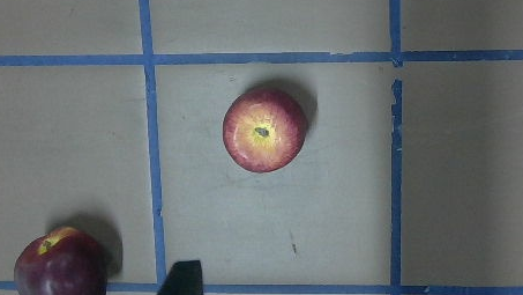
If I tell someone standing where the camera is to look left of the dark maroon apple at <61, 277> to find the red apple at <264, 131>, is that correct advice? no
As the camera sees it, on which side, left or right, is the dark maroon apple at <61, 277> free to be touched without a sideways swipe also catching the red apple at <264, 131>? left
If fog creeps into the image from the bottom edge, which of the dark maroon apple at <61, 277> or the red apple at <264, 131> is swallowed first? the dark maroon apple
